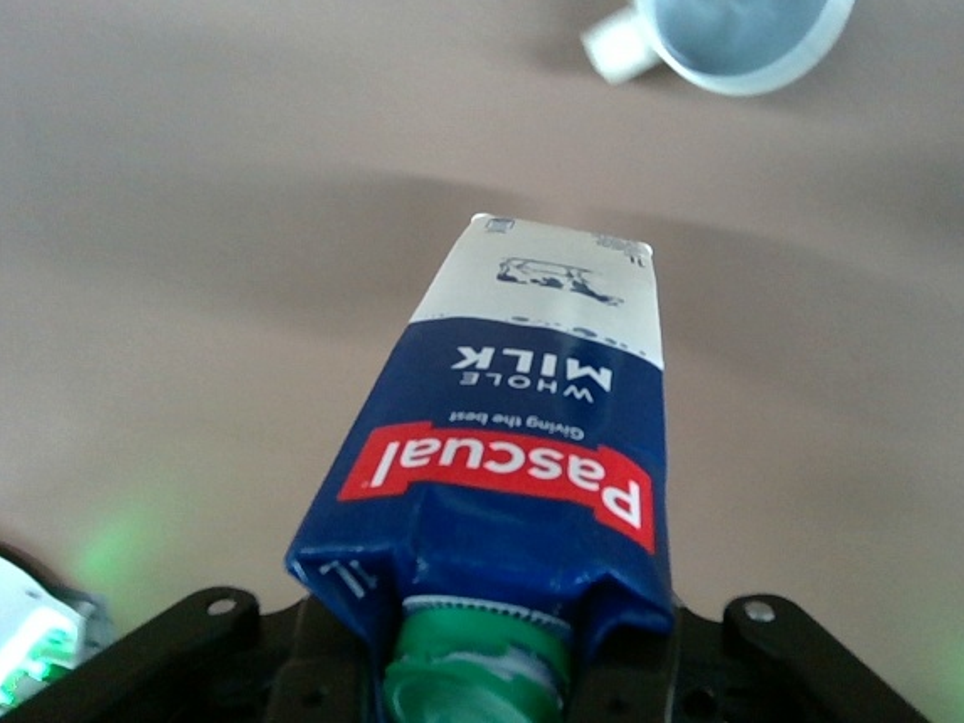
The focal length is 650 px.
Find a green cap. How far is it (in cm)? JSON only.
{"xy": [471, 664], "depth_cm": 10.3}
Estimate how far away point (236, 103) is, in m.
0.384
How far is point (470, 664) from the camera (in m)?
0.103
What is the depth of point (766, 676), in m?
0.102
